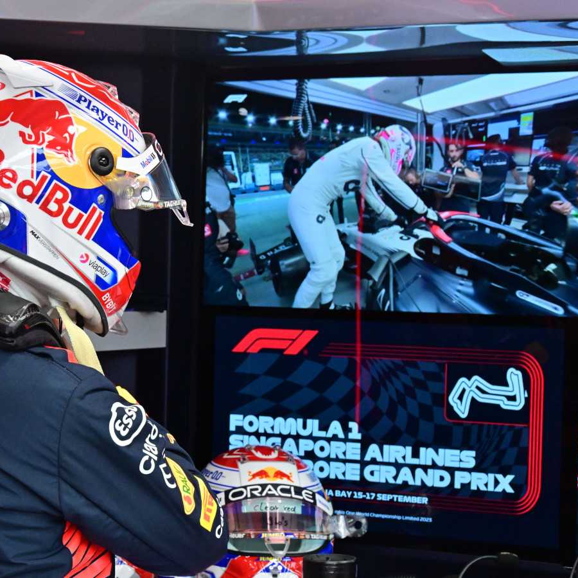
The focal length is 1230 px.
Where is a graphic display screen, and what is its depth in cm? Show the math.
Location: (404, 417)
Endpoints: (216, 365), (558, 461)
Size in pixels = √((558 - 216)² + (461 - 365)²) = 355 px
Real size ≈ 53.3 cm
Distance from the camera = focal length × real size / size in pixels = 1230 × 53.3 / 355 = 184.7 cm
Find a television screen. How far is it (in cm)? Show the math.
Location: (385, 207)
Endpoints: (207, 191), (573, 198)
Size in pixels = √((573 - 207)² + (198 - 191)²) = 366 px
Real size ≈ 55.3 cm
Distance from the camera = focal length × real size / size in pixels = 1230 × 55.3 / 366 = 185.8 cm
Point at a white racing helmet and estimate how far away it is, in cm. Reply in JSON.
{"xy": [46, 182], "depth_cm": 132.8}
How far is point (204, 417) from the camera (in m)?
1.95
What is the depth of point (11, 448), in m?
1.20
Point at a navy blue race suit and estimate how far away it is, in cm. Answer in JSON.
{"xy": [0, 462], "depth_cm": 120.0}
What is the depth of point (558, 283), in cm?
177.5
